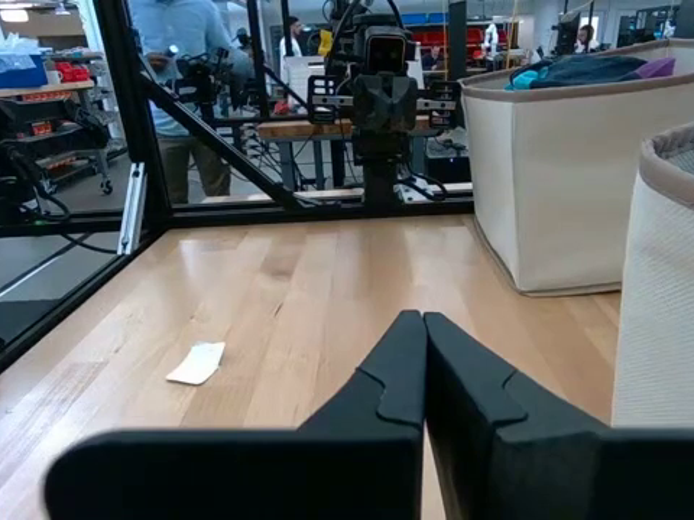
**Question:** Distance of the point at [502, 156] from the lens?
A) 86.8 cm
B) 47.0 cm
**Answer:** B) 47.0 cm

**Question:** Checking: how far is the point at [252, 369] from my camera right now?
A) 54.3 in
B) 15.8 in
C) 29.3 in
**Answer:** B) 15.8 in

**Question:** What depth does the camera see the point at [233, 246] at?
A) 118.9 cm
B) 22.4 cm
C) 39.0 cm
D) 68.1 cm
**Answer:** D) 68.1 cm

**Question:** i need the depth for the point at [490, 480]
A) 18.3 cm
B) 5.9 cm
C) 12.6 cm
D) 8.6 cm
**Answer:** B) 5.9 cm

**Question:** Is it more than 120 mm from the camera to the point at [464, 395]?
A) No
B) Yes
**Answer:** A) No

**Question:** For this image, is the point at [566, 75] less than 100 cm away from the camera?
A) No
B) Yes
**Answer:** B) Yes

